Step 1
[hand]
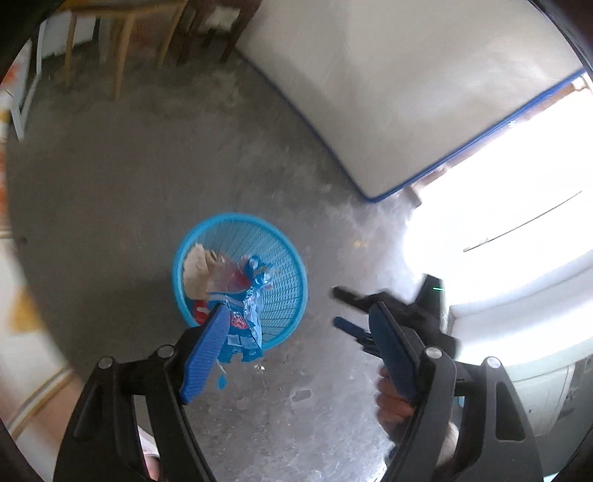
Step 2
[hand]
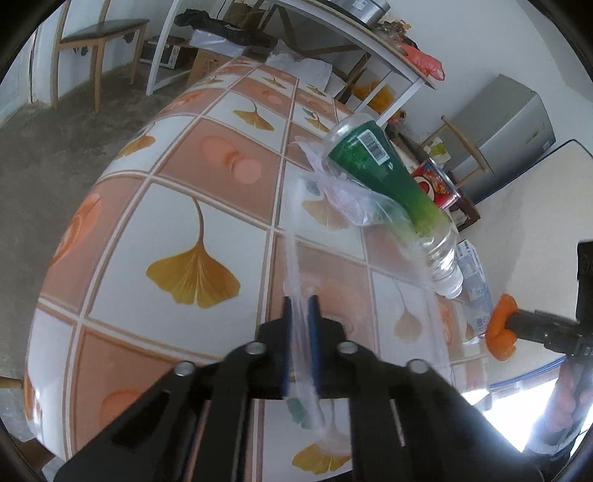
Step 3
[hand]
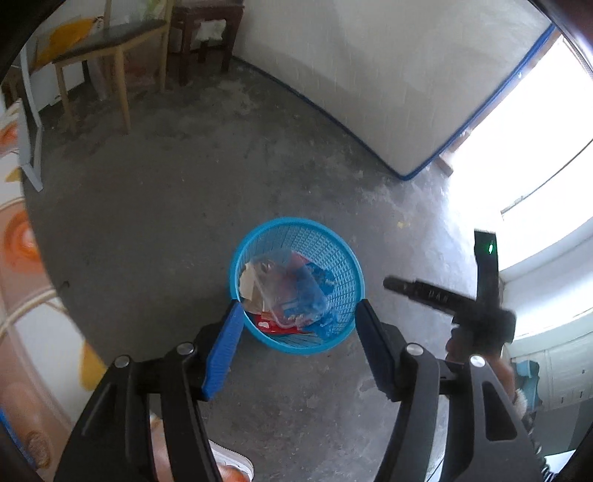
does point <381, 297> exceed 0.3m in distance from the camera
yep
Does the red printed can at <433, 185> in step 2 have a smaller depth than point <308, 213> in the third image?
yep
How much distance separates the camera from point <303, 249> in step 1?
0.733m
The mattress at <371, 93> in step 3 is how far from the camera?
0.767m
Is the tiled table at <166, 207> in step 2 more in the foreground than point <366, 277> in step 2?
yep
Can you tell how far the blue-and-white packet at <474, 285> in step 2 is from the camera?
0.323m
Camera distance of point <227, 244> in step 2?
0.138m
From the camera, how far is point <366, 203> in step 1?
1.033m
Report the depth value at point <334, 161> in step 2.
0.207m
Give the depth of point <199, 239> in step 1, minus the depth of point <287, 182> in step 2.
0.202m
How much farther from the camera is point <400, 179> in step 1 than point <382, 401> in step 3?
0.371m
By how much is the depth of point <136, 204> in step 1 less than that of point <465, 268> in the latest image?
0.433m
